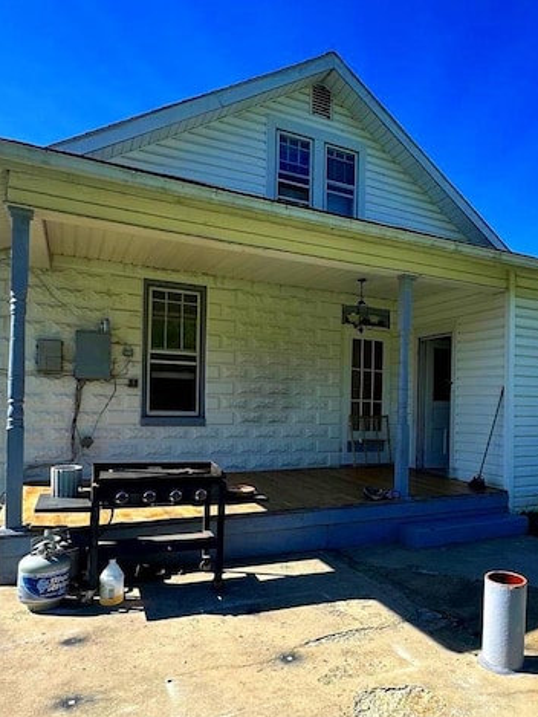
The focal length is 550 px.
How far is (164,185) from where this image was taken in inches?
217

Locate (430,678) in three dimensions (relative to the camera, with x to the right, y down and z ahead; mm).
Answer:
(1026, 2031, 3192)

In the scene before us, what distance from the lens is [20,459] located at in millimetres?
5186

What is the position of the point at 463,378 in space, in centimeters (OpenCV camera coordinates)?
(312, 31, 829)

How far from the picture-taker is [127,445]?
771 cm

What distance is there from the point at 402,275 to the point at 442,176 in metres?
3.85

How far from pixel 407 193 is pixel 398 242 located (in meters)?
3.60

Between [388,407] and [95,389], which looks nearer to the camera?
[95,389]

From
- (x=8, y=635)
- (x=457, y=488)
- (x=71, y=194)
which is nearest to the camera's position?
(x=8, y=635)

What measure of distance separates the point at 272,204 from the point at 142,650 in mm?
4240

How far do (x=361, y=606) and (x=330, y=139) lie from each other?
7.49 m

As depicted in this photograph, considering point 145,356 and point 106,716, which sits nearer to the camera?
point 106,716

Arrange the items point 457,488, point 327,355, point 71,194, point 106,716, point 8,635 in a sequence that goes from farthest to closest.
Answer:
point 327,355 > point 457,488 > point 71,194 > point 8,635 > point 106,716

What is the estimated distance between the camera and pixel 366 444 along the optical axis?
923 cm

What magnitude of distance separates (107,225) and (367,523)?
4214 millimetres

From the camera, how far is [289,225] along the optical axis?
6081 mm

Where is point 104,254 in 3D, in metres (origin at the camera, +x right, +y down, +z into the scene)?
(-2.00, -1.28, 7.48)

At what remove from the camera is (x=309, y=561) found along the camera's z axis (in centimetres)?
570

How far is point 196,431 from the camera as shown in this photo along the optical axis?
8.01 meters

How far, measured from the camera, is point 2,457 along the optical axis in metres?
6.84

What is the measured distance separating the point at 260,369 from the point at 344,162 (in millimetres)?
3847

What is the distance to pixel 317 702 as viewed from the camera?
9.85 feet

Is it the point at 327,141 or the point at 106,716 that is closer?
the point at 106,716
